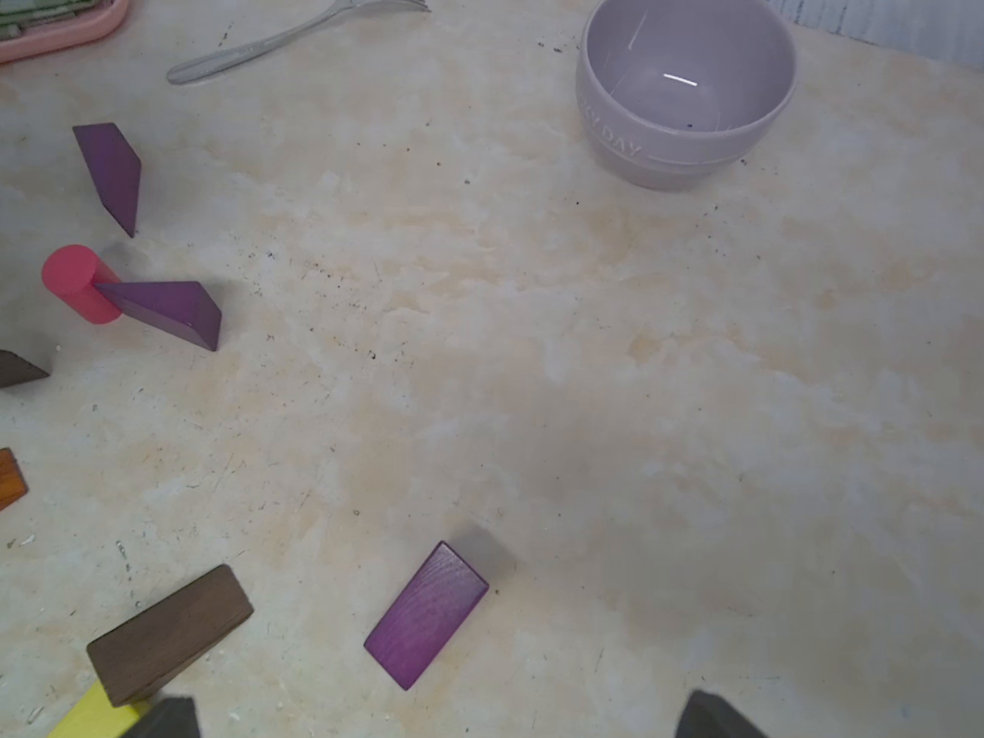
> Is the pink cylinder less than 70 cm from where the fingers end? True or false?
true
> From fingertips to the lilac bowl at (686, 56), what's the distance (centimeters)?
35.4 cm
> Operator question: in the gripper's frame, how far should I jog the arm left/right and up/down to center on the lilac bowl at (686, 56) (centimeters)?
right: 14.1 cm, then up: 13.3 cm
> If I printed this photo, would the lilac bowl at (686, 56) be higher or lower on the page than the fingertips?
higher
